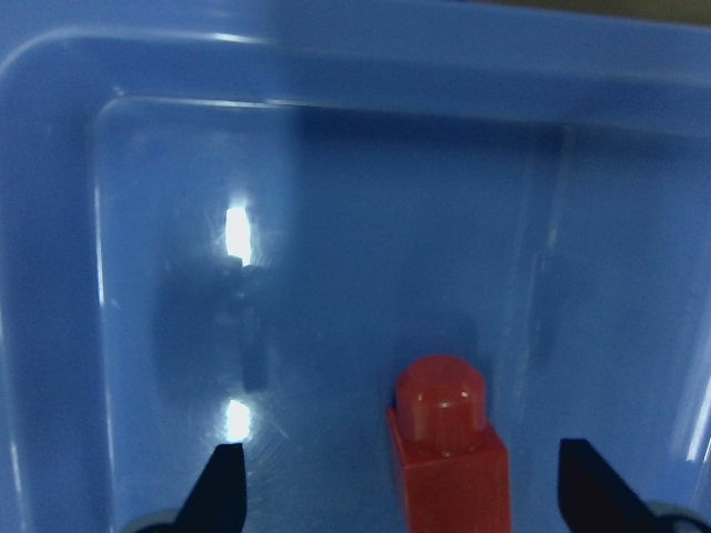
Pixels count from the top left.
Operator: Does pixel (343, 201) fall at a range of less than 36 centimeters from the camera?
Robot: yes
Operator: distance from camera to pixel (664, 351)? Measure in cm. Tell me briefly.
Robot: The z-distance from the camera to pixel (664, 351) is 18.5 centimeters.
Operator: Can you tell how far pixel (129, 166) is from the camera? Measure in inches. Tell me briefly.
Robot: Seen from the camera, pixel (129, 166) lies at a depth of 5.7 inches.
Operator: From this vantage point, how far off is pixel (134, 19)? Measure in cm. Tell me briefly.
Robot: From the lens, pixel (134, 19) is about 11.6 centimeters away.
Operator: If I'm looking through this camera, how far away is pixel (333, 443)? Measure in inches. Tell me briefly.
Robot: The depth of pixel (333, 443) is 7.0 inches.
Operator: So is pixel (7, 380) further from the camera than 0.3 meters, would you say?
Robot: no
